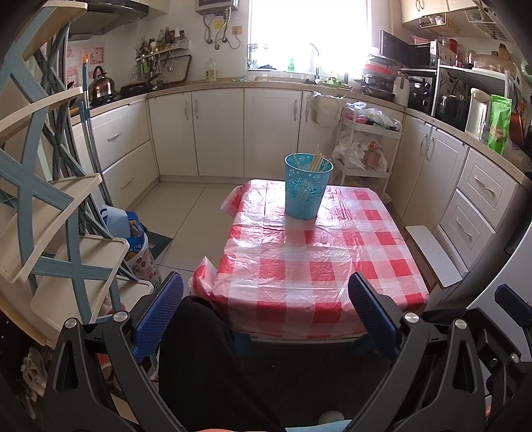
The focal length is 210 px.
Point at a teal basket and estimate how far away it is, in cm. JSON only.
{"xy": [305, 186], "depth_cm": 51.1}
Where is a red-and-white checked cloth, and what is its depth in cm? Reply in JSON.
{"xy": [279, 282], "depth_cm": 40.7}
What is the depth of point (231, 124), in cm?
128.9
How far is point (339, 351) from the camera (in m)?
0.62
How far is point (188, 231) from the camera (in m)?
1.16
